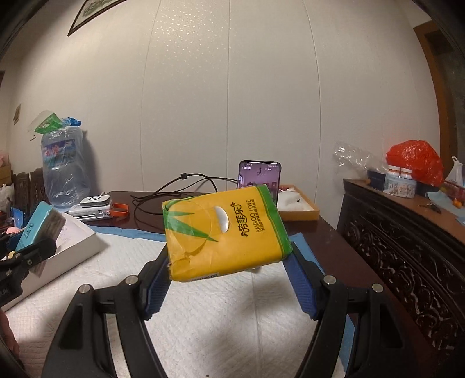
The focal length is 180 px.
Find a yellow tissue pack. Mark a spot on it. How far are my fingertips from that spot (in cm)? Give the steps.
Where the fingertips would meet: pixel (232, 246), depth ≈ 12.9 cm
Yellow tissue pack: pixel (231, 231), depth ≈ 10.3 cm
Forward = object depth - fingertip depth = 10.3 - 12.9 = -2.6 cm
Right of the fingertips ≈ 0.0 cm
Down from the fingertips ≈ -1.6 cm
Distance = √(forward² + right² + down²) = √((-2.6)² + 0.0² + (-1.6)²) = 3.1 cm
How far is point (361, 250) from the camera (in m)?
0.544
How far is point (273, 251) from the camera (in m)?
0.097
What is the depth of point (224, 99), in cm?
64.5
